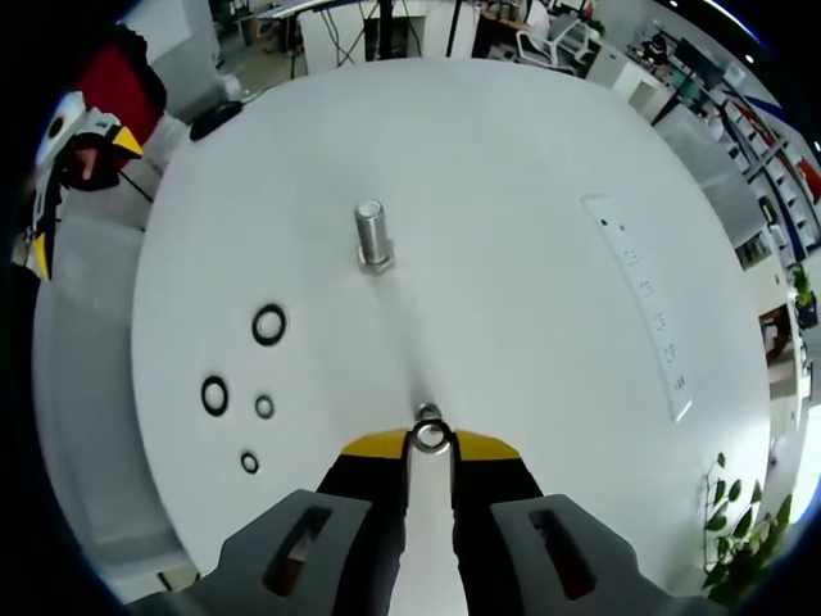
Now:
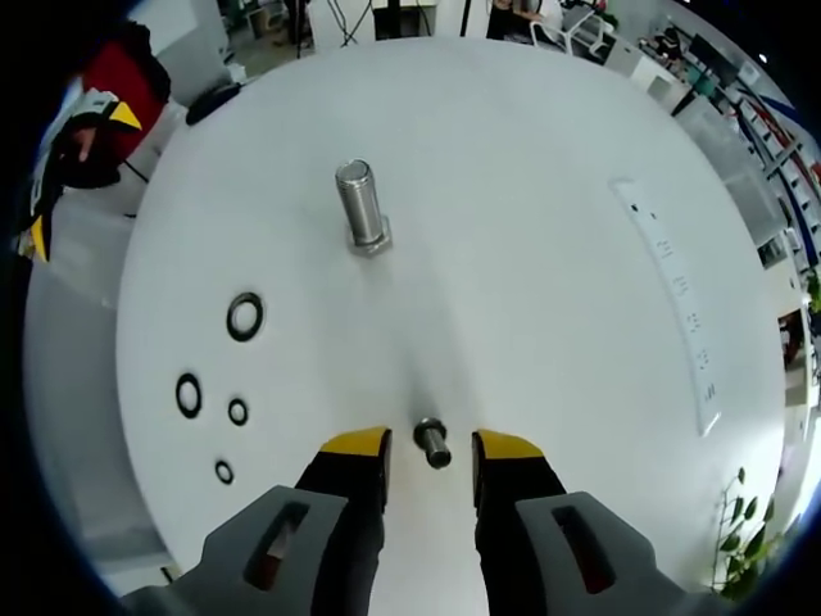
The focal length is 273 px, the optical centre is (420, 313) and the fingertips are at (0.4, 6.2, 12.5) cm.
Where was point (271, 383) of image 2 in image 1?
[295, 383]
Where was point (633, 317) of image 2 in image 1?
[600, 321]
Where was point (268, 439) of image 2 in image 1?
[294, 431]
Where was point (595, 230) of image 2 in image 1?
[567, 245]
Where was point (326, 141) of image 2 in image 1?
[328, 164]
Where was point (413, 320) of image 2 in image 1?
[415, 328]
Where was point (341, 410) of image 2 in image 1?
[358, 408]
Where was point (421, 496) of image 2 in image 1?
[428, 495]
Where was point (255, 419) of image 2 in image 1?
[281, 413]
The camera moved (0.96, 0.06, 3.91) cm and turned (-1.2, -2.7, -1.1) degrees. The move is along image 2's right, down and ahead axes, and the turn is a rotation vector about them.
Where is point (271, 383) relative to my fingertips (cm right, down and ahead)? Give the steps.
Same point in image 1: (295, 383)
Lens distortion: too large to triangulate
Depth ≈ 15.1 cm
Right of the camera ≈ -9.4 cm
Down from the camera ≈ 4.4 cm
From the fingertips = (right, down, depth) − fingertips = (-9.4, 4.4, 15.1) − (0.4, 6.2, 12.5) = (-9.8, -1.8, 2.6) cm
Would closing now pinch that exact spot? no
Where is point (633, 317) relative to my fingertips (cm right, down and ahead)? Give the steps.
Same point in image 1: (600, 321)
Lens distortion: too large to triangulate
Depth ≈ 17.1 cm
Right of the camera ≈ 17.1 cm
Down from the camera ≈ 0.3 cm
From the fingertips = (right, down, depth) − fingertips = (17.1, 0.3, 17.1) − (0.4, 6.2, 12.5) = (16.7, -5.9, 4.6) cm
Would closing now pinch that exact spot? no
